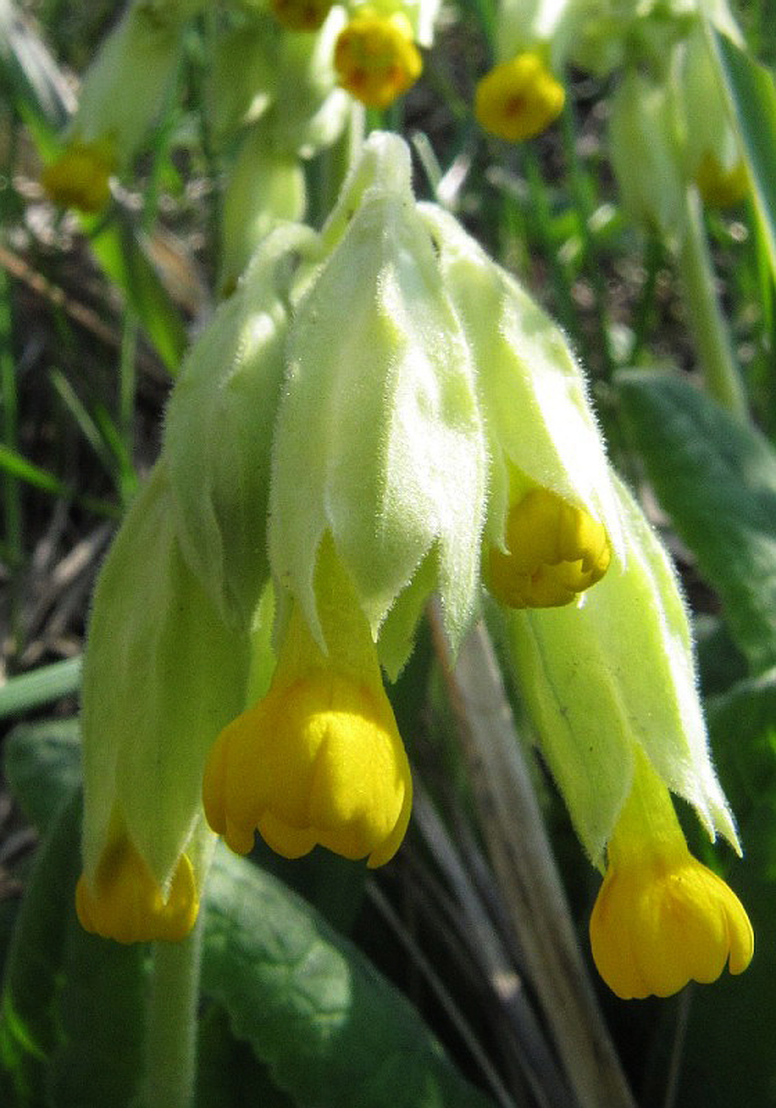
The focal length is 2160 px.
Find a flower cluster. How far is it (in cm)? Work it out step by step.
Position in the image: (341, 569)
Edge pixels: (293, 230), (625, 992)
Size in the image = sqrt((625 - 293)^2 + (992 - 230)^2) = 831 px
Physical size ≈ 2.8 cm
Distance = focal length * physical size / size in the image = 2160 * 2.8 / 831 = 7.3 cm
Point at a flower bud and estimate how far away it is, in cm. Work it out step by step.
Position in the image: (233, 431)
Edge pixels: (222, 617), (277, 229)
Size in the image = sqrt((277 - 222)^2 + (617 - 229)^2) = 392 px
Physical size ≈ 1.3 cm
Distance = focal length * physical size / size in the image = 2160 * 1.3 / 392 = 7.2 cm
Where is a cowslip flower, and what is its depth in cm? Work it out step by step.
Position in the image: (633, 767)
Edge pixels: (617, 485), (675, 988)
Size in the image = sqrt((675 - 617)^2 + (988 - 485)^2) = 506 px
Physical size ≈ 1.7 cm
Distance = focal length * physical size / size in the image = 2160 * 1.7 / 506 = 7.3 cm
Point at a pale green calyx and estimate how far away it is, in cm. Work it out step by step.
Position in the image: (381, 417)
Edge pixels: (373, 139), (390, 671)
Size in the image = sqrt((390 - 373)^2 + (671 - 139)^2) = 532 px
Physical size ≈ 1.7 cm
Distance = focal length * physical size / size in the image = 2160 * 1.7 / 532 = 6.9 cm
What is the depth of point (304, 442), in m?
0.07
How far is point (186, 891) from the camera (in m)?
0.07
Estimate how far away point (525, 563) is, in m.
0.07
